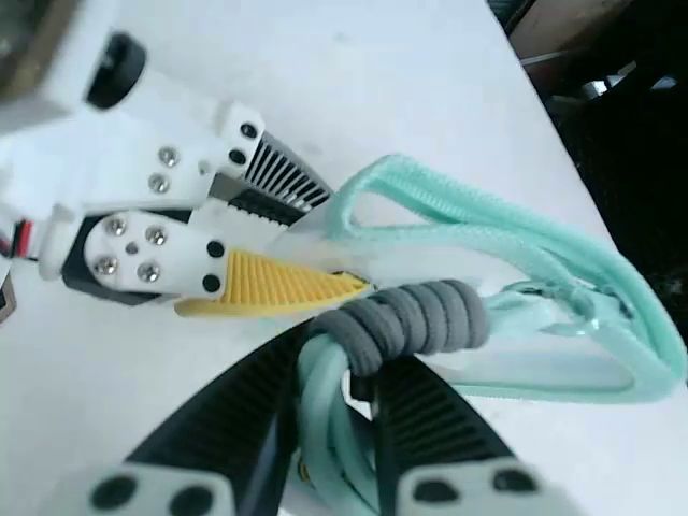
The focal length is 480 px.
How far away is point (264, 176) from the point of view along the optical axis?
194mm

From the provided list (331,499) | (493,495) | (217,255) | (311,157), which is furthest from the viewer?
(311,157)

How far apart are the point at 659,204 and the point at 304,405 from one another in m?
0.66

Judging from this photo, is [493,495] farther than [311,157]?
No

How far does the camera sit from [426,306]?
12.2 cm

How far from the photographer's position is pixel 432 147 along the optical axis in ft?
1.39

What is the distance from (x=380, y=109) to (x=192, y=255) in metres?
0.29

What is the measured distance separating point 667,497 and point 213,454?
470mm

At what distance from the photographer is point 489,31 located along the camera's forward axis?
0.51m

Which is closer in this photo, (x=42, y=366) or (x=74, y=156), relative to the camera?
(x=74, y=156)

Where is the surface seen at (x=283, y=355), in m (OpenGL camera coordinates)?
(-0.017, -0.024, -0.117)

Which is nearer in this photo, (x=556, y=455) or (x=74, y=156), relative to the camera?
(x=74, y=156)

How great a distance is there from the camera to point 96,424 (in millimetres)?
266

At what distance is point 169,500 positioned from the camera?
0.07m

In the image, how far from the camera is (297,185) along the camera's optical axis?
20.4cm

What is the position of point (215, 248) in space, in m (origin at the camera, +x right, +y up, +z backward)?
(-0.050, 0.003, -0.175)

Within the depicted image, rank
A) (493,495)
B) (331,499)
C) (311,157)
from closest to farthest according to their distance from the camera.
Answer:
(493,495) < (331,499) < (311,157)

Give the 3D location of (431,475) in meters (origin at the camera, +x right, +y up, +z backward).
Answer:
(0.013, -0.036, -0.080)

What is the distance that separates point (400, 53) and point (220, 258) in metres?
0.34

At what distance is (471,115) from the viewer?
1.496ft

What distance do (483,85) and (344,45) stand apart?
0.15 meters

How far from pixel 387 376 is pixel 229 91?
1.010 feet

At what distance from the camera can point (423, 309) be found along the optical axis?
122 millimetres
